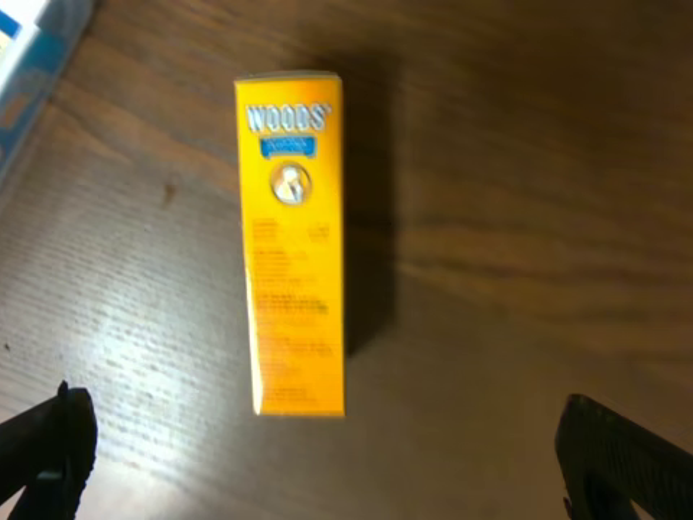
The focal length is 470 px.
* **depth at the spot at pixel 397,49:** 23.3 centimeters
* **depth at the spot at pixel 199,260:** 24.9 centimeters
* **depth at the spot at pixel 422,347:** 26.3 centimeters
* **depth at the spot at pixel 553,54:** 23.6 centimeters
